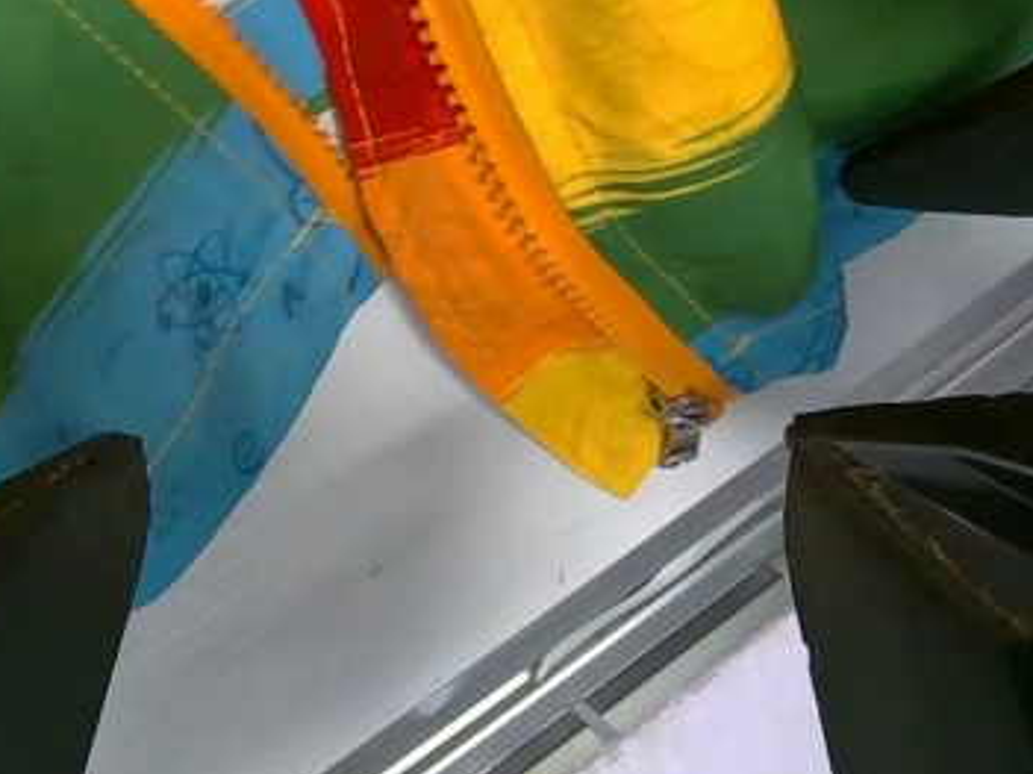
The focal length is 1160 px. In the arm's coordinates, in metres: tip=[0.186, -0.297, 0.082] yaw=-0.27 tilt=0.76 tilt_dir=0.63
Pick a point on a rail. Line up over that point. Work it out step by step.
Rail: at (469, 707)
Going straight down, the gripper lands at: (295, 341)
Error right in the picture ≈ 0.039 m
Error up in the picture ≈ -0.096 m
Picture right, in the arm's axes = (cos(yaw), sin(yaw)) = (cos(-0.27), sin(-0.27)) = (0.964, -0.267)
Picture up, in the arm's axes = (-sin(yaw), cos(yaw)) = (0.267, 0.964)
Move = error right · picture right + error up · picture up = 0.039 · (0.964, -0.267) + (-0.096) · (0.267, 0.964) = (0.012, -0.103) m
New position = tip + move = (0.186, -0.297) + (0.012, -0.103) = (0.198, -0.400) m
Length of the move = √(0.012² + (-0.103)²) = 0.104 m
Lined up already (within 0.02 m)? 0.104 ≥ 0.02, so no
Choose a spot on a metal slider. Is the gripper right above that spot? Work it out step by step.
Metal slider: at (681, 419)
Going straight down, the gripper lands at: (295, 341)
Error right in the picture ≈ 0.084 m
Error up in the picture ≈ -0.032 m
Picture right, in the arm's axes = (cos(yaw), sin(yaw)) = (cos(-0.27), sin(-0.27)) = (0.964, -0.267)
Picture up, in the arm's axes = (-sin(yaw), cos(yaw)) = (0.267, 0.964)
Move = error right · picture right + error up · picture up = 0.084 · (0.964, -0.267) + (-0.032) · (0.267, 0.964) = (0.072, -0.053) m
New position = tip + move = (0.186, -0.297) + (0.072, -0.053) = (0.258, -0.350) m
Length of the move = √(0.072² + (-0.053)²) = 0.089 m
Lined up (within 0.02 m)? 0.089 ≥ 0.02, so no
